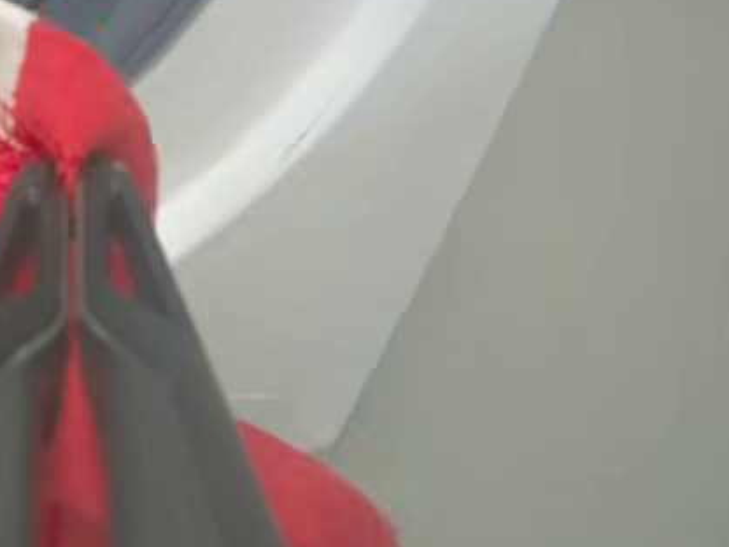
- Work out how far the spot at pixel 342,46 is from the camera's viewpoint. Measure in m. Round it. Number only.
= 0.35
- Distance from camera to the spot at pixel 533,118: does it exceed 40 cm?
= yes
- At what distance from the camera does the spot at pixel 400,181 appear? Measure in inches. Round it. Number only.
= 17
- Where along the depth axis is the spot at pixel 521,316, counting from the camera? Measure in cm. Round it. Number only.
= 80
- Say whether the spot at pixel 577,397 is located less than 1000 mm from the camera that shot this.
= yes
